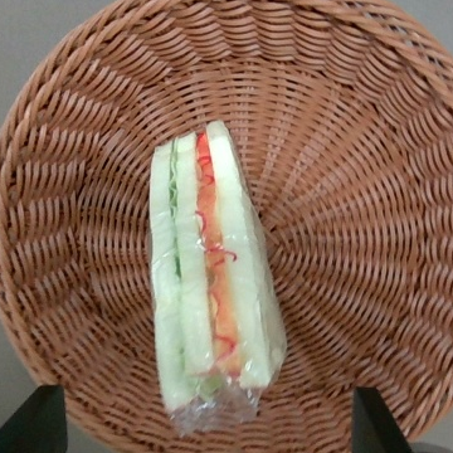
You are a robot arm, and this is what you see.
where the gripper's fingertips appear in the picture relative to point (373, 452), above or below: above
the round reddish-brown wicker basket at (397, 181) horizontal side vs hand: right
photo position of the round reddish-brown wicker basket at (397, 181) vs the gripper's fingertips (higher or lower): higher
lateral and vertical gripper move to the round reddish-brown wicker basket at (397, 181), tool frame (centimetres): right: 10.2, up: 6.4
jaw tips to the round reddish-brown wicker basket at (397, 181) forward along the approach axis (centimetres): 14.0
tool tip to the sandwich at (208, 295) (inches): 2.4
